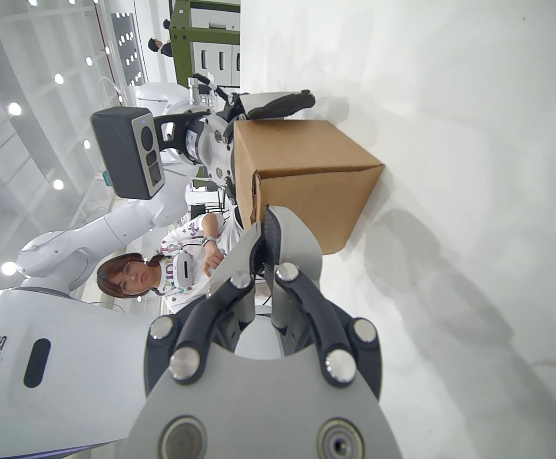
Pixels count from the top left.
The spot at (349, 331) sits 6.6 centimetres from the camera.
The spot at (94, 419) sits 27.7 centimetres from the camera.
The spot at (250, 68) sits 39.7 centimetres from the camera.
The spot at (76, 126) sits 480.1 centimetres from the camera.
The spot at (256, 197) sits 11.3 centimetres from the camera.
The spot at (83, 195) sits 501.0 centimetres from the camera.
